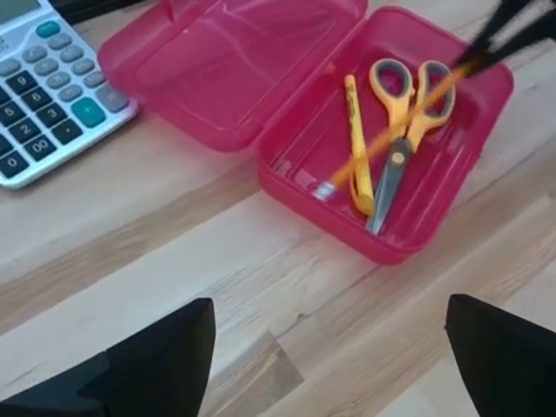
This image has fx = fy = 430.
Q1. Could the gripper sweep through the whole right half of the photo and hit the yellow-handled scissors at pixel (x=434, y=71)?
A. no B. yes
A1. B.

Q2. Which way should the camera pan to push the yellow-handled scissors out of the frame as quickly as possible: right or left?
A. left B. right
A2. A.

